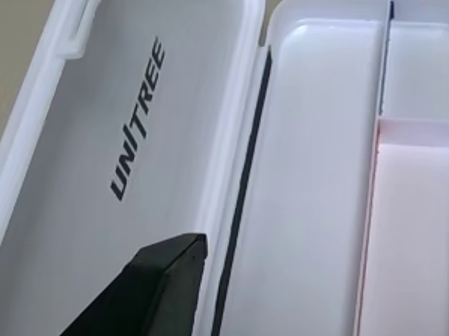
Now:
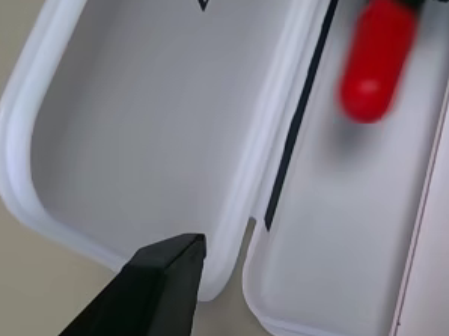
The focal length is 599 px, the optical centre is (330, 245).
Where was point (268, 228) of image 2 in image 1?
out of view
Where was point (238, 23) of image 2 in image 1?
[157, 198]
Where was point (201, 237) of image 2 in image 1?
on the gripper
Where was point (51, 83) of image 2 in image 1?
out of view
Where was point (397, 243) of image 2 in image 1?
out of view
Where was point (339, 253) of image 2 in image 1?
out of view
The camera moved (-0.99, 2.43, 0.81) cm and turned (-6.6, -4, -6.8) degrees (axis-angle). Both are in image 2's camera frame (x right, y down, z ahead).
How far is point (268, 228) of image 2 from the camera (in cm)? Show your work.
Same point in image 1: out of view, so can't triangulate
Depth by eye ≈ 19.3 cm
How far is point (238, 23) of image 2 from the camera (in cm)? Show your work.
Same point in image 1: (157, 198)
Lens distortion: small
With the camera's turn undone = (157, 198) rotated by (6.6, 4, 6.8) degrees = (210, 111)
Disparity in y = 111 - 23 = 88 px
Pixels from centre = 111 - 245 = -134 px
Depth = (focal length × move down - pixels from centre × move ahead) / disparity = (599 × 2.43 - (-134) × 0.81) / 88 = (1455.57 - (-108.54)) / 88 = 1564.11 / 88 = 17.8 cm
